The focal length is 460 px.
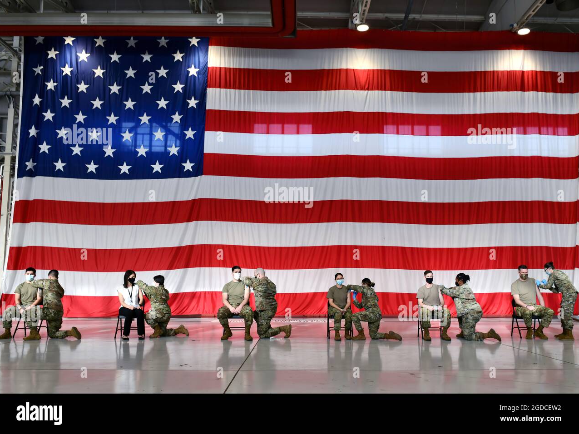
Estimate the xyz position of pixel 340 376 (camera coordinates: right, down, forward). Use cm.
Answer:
(55, 173, 497)

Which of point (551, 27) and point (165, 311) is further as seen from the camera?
point (551, 27)

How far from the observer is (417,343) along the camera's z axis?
25.4ft

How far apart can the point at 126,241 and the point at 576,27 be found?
14.7 meters

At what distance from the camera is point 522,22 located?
12.1 meters

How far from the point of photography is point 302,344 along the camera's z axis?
7594 millimetres

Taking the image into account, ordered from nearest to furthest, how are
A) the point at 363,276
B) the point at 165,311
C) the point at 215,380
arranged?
1. the point at 215,380
2. the point at 165,311
3. the point at 363,276

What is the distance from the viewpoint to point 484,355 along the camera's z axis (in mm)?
6367

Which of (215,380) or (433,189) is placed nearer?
(215,380)

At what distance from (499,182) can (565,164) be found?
1903mm

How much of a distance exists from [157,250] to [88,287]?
2.04m

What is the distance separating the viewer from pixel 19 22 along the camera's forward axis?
8649 mm

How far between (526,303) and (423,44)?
7.80m

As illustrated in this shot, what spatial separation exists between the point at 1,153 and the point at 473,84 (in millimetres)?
13471

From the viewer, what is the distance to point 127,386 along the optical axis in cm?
442

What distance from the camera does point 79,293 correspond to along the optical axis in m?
12.0

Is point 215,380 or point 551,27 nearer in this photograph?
point 215,380

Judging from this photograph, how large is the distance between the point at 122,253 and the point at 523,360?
9709 mm

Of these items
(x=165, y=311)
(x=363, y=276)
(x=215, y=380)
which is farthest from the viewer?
(x=363, y=276)

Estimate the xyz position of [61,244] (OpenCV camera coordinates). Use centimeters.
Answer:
(-605, 74, 1210)

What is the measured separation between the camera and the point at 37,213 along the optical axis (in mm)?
12162

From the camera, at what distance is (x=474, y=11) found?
13.7m

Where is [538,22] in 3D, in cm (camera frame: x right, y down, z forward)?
(748, -583, 1370)
